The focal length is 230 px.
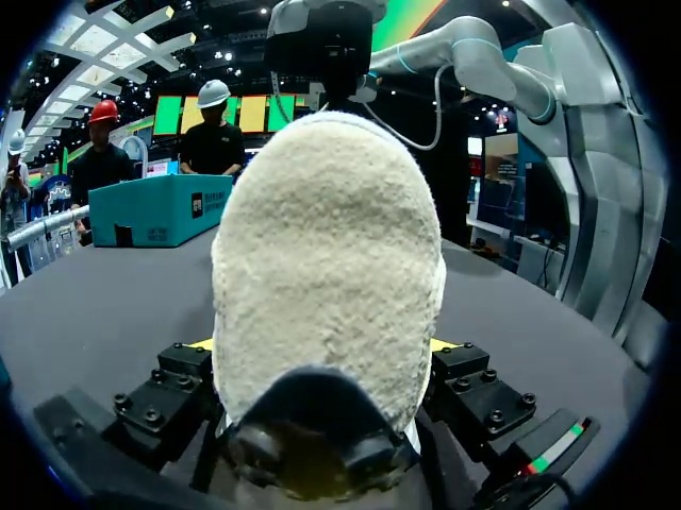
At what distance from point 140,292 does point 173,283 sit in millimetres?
47

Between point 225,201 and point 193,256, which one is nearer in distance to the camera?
point 193,256

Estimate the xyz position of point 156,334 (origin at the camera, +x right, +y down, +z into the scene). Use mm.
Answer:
(-144, 65, 133)

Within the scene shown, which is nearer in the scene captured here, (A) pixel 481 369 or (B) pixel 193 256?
(A) pixel 481 369

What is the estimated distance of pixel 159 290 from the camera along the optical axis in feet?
0.656

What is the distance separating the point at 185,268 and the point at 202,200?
0.259 metres

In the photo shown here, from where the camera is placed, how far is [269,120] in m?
4.640

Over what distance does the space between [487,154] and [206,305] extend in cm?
494.8

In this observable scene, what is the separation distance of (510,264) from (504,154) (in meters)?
2.658

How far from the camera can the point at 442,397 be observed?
0.198ft

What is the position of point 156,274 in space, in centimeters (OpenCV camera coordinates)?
(-24.0, 2.8, 23.7)

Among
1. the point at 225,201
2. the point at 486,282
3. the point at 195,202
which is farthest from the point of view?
the point at 225,201

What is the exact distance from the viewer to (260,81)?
13.430 ft

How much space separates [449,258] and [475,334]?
240mm

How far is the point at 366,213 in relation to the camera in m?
0.054

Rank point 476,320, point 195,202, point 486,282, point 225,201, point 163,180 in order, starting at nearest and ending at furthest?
point 476,320 → point 486,282 → point 163,180 → point 195,202 → point 225,201

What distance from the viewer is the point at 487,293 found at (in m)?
0.234

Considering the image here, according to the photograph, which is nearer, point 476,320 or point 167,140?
point 476,320

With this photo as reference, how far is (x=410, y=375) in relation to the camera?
0.051 metres

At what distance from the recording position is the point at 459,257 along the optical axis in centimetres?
38.2

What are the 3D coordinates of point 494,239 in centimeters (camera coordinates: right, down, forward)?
(290.0, -26.9, 330.9)

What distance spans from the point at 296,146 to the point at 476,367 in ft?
0.307

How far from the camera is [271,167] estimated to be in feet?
0.173
